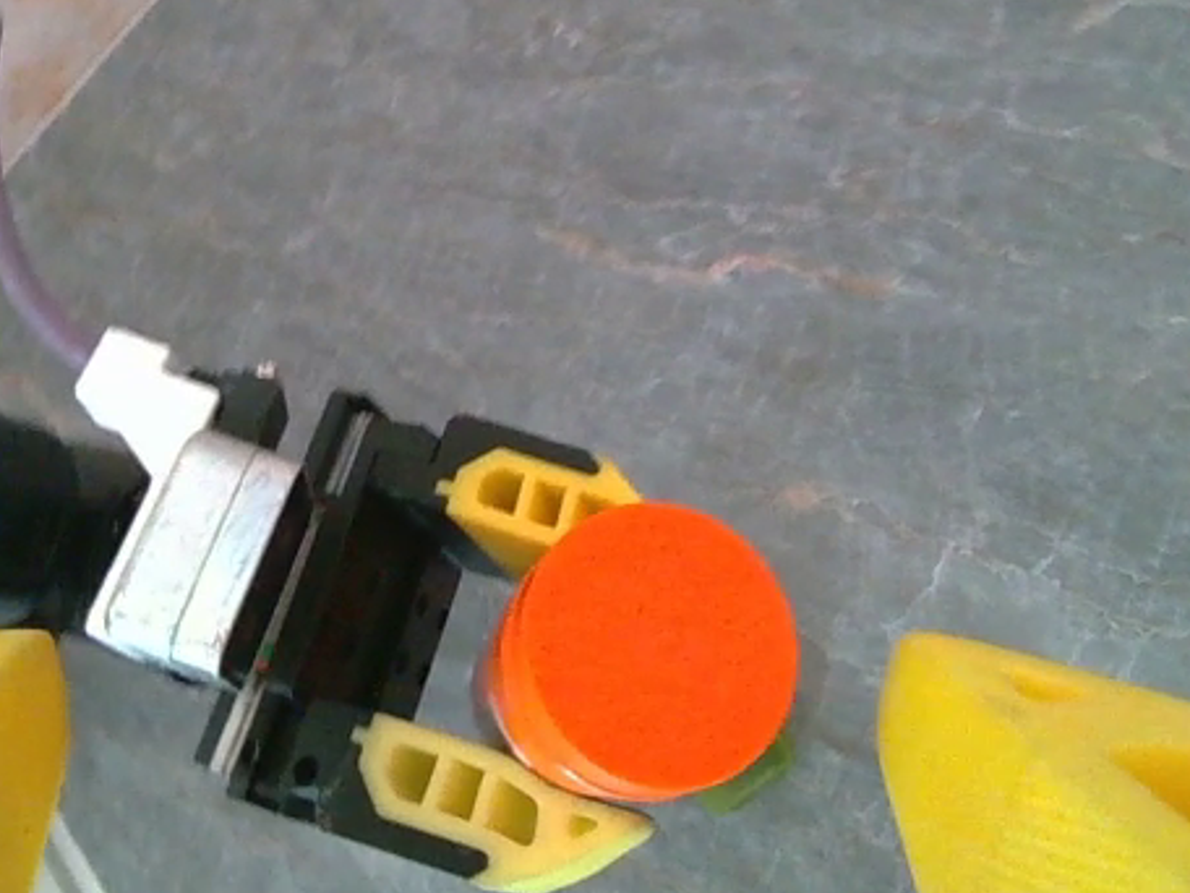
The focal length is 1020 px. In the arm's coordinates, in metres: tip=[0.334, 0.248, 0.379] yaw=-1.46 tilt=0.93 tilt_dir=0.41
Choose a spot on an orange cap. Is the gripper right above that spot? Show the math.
Orange cap: pixel (645, 651)
Going straight down, the gripper lands at: (686, 714)
Error right in the picture ≈ -0.006 m
Error up in the picture ≈ 0.011 m
Picture right, in the arm's axes = (cos(yaw), sin(yaw)) = (cos(-1.46), sin(-1.46)) = (0.111, -0.994)
Picture up, in the arm's axes = (-sin(yaw), cos(yaw)) = (0.994, 0.111)
Move = error right × picture right + error up × picture up = -0.006 × (0.111, -0.994) + 0.011 × (0.994, 0.111) = (0.010, 0.007) m
Target = tip + move = (0.334, 0.248) + (0.010, 0.007) = (0.344, 0.255) m
Distance to move = √(0.010² + 0.007²) = 0.012 m
Lined up (within 0.02 m)? 0.012 < 0.02, so yes
